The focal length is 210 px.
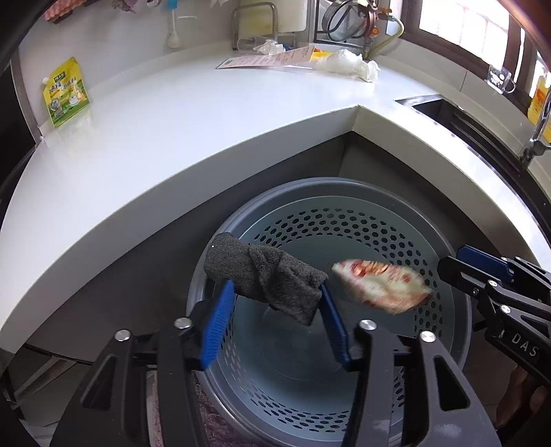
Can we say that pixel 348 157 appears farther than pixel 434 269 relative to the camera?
Yes

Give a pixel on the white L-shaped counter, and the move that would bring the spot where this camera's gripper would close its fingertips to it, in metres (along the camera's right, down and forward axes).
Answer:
[172,138], offset (-0.084, -0.110, 0.015)

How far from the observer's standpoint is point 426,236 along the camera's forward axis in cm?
19.4

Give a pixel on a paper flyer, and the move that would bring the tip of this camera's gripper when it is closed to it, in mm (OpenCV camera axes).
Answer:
(271, 62), offset (-6, -328, 153)

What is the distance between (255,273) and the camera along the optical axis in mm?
118

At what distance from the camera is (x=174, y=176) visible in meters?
0.12

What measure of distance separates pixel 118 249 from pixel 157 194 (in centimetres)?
5.0

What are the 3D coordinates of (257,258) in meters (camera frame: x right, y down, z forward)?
(-0.010, 0.016, 0.118)

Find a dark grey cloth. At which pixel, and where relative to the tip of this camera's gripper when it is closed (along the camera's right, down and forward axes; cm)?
[261, 275], offset (-0.8, -1.0, -1.5)

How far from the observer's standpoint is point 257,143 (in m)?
0.15

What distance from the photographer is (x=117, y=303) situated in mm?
144

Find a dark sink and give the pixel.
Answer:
[448,114]

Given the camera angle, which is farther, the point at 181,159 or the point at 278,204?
the point at 278,204

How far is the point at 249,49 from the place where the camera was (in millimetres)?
471

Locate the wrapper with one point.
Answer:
(382, 289)

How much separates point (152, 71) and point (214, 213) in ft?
1.90

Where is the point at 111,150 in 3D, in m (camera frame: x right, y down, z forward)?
(-0.156, -0.076, 0.144)

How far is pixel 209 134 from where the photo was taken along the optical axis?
146 millimetres

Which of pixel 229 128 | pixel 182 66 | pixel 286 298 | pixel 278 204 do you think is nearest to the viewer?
pixel 286 298

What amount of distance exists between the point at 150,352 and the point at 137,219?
9.0 centimetres

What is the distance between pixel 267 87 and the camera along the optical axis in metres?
0.21

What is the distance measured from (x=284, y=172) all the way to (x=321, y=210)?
6.5cm

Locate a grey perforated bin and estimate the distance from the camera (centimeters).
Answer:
(344, 192), 21.9 centimeters
